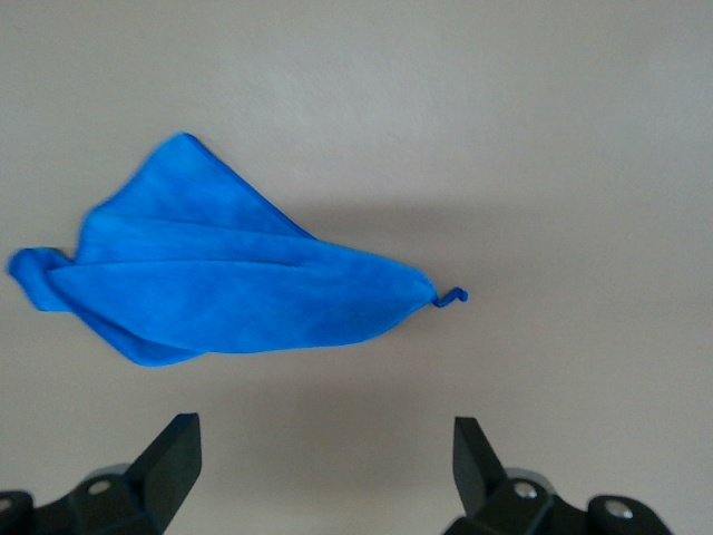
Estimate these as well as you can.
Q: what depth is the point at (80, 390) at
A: 42.3 cm
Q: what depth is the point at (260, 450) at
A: 44.4 cm
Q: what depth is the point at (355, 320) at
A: 40.4 cm
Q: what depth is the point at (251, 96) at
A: 35.9 cm
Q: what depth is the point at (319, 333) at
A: 40.3 cm
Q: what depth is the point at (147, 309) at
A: 39.2 cm
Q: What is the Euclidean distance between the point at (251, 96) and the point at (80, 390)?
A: 33.0 cm
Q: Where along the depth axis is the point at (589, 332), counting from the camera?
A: 42.1 cm
